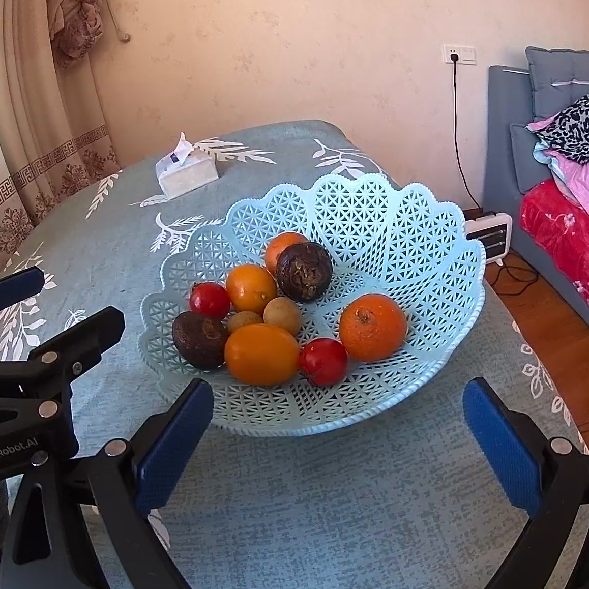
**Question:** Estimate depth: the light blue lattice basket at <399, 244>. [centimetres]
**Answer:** 22.8 centimetres

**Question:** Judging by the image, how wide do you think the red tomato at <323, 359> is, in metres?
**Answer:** 0.026 metres

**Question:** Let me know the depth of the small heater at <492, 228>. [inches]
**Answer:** 47.3 inches

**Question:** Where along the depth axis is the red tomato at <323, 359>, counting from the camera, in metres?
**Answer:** 0.165 metres

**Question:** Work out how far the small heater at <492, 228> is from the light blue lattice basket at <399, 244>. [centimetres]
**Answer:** 118.5 centimetres

